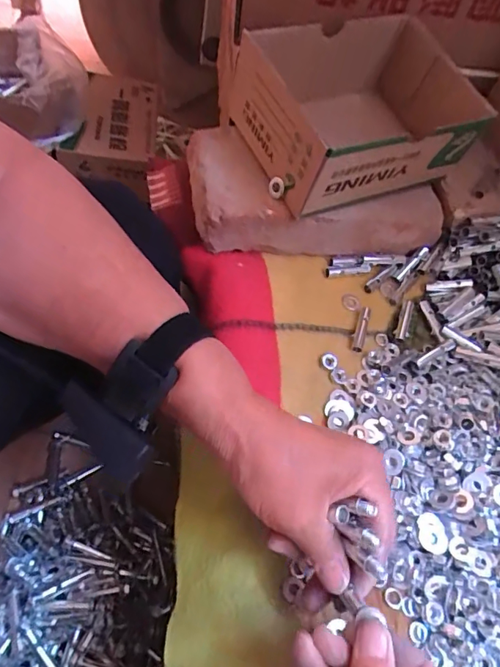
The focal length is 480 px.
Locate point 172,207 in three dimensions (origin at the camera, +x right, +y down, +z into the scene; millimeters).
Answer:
(-75, -121, 465)

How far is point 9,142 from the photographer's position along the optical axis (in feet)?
0.975

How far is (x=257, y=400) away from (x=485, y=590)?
19.5cm

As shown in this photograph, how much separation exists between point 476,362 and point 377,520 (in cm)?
22.1

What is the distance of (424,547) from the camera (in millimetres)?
327

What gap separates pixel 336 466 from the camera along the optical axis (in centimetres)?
26.2

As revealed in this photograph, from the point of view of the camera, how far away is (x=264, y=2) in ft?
1.825

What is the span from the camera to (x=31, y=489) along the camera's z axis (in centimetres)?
52.3

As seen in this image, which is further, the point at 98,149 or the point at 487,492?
the point at 98,149

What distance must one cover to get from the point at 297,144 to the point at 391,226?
0.129m

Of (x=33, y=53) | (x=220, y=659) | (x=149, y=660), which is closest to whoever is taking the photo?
(x=220, y=659)

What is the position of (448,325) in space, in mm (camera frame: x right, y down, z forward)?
(184, -8, 447)

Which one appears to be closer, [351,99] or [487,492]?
[487,492]

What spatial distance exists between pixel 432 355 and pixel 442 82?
27.5 cm

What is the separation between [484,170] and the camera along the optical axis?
1.521 feet

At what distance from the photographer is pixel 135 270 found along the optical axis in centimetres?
29.4

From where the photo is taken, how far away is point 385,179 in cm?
41.2

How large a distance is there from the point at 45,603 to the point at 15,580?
3.6 centimetres

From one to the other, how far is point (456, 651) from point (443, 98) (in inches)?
19.41

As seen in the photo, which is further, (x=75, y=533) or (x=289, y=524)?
(x=75, y=533)

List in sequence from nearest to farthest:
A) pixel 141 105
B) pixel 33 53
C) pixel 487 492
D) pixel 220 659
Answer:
1. pixel 220 659
2. pixel 487 492
3. pixel 33 53
4. pixel 141 105

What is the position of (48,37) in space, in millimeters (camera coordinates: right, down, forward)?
(-262, -385, 626)

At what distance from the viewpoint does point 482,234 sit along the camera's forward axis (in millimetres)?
453
